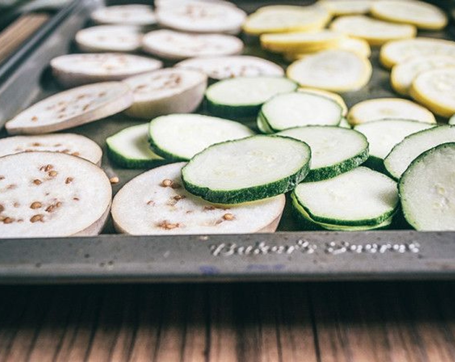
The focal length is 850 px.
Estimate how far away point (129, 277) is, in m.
0.312
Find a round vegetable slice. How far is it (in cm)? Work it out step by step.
Location: (185, 209)
Endpoints: (113, 200), (278, 218)
Size in pixels = √((278 − 113)² + (218 − 200)²) = 166 px
Actual size ≈ 7.2 cm
Depth = focal length × actual size / size in pixels = 850 × 7.2 / 166 = 36.9 cm
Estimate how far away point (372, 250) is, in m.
0.319
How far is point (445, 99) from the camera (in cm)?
47.6
